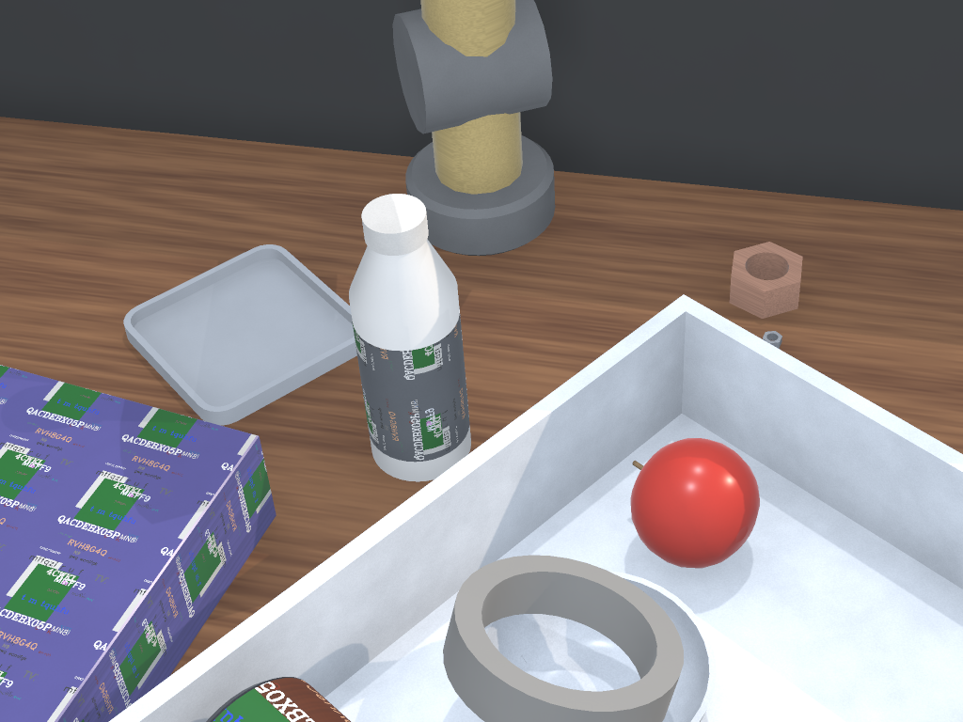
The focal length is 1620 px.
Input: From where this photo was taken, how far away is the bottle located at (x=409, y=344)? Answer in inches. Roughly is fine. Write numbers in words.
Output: thirty inches
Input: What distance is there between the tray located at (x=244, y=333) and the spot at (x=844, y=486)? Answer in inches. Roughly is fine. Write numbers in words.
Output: fourteen inches
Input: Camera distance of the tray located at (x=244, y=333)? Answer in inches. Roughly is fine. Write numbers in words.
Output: thirty-six inches
